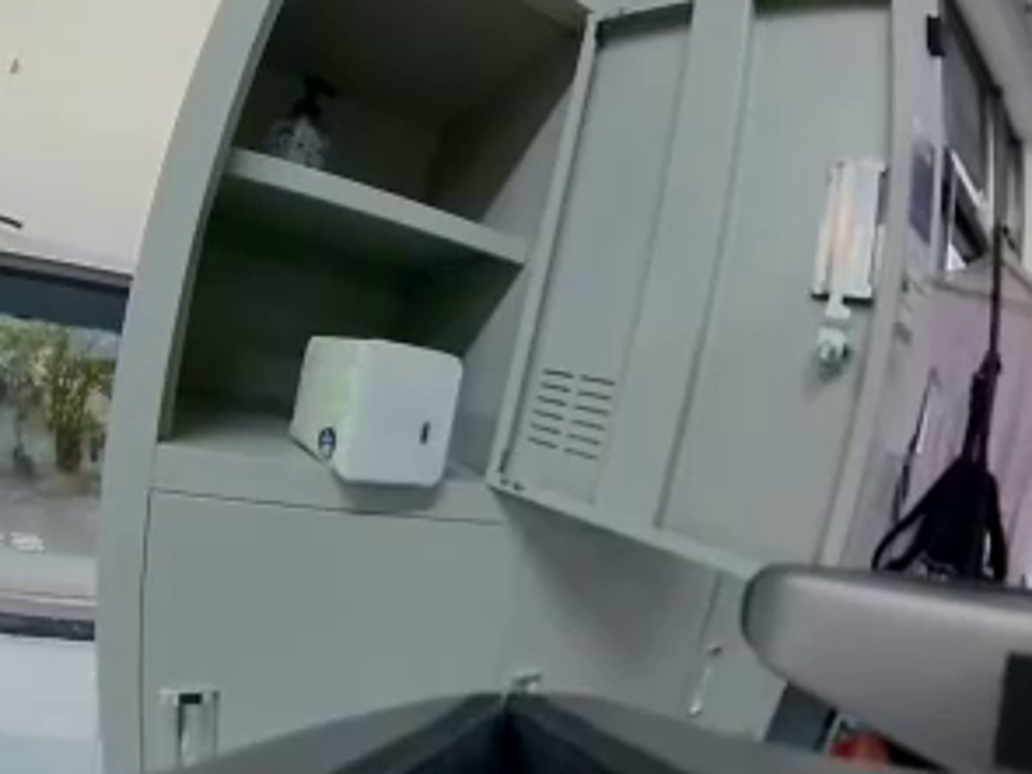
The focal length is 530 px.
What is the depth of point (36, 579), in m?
0.86
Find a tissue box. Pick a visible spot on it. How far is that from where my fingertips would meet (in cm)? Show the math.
Where the fingertips would meet: at (521, 676), depth: about 11.0 cm
Tissue box: at (379, 411), depth: about 33.2 cm
Ahead = object depth - fingertip depth = 33.2 - 11.0 = 22.2 cm
Right of the fingertips: about -7.5 cm
Down from the fingertips: about -6.8 cm
Total distance = sqrt(ahead^2 + right^2 + down^2) = sqrt(22.2^2 + (-7.5)^2 + (-6.8)^2) = 24.4 cm
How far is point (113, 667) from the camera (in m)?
0.29
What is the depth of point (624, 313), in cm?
35.2
